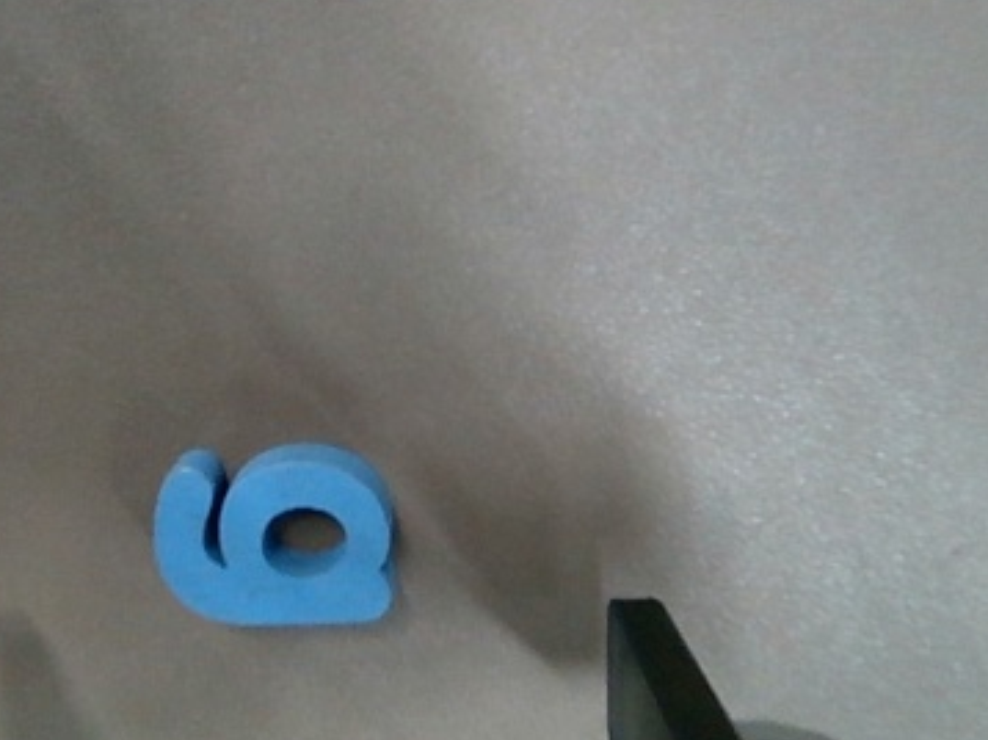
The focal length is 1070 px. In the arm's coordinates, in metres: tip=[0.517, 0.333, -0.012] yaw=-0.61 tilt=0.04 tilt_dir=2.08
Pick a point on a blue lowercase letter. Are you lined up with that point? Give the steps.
Blue lowercase letter: pixel (280, 534)
Where the gripper would land: (294, 616)
Error right in the picture ≈ -0.001 m
Error up in the picture ≈ 0.017 m
Picture right, in the arm's axes = (cos(yaw), sin(yaw)) = (cos(-0.61), sin(-0.61)) = (0.820, -0.573)
Picture up, in the arm's axes = (-sin(yaw), cos(yaw)) = (0.573, 0.820)
Move = error right × picture right + error up × picture up = -0.001 × (0.820, -0.573) + 0.017 × (0.573, 0.820) = (0.009, 0.015) m
New position = tip + move = (0.517, 0.333) + (0.009, 0.015) = (0.526, 0.348) m
Length of the move = √(0.009² + 0.015²) = 0.017 m
Lined up (within 0.02 m)? 0.017 < 0.02, so yes
